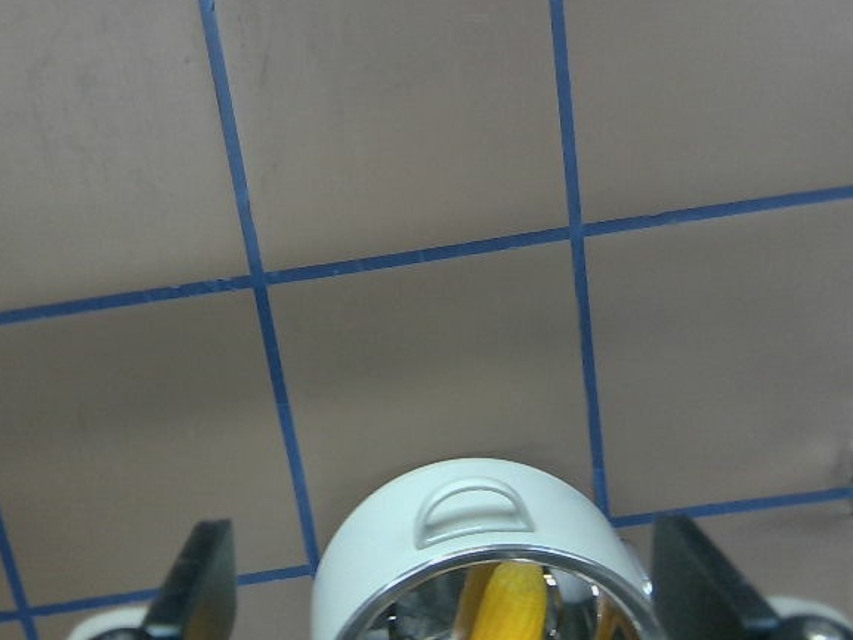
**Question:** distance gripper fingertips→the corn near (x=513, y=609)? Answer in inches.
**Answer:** 14.0

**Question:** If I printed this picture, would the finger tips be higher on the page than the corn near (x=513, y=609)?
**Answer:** yes

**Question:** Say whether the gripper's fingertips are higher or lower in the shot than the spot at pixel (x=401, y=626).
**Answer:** higher

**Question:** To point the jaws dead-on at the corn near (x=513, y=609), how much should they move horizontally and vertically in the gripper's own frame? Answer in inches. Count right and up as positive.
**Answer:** [3.0, -7.7]

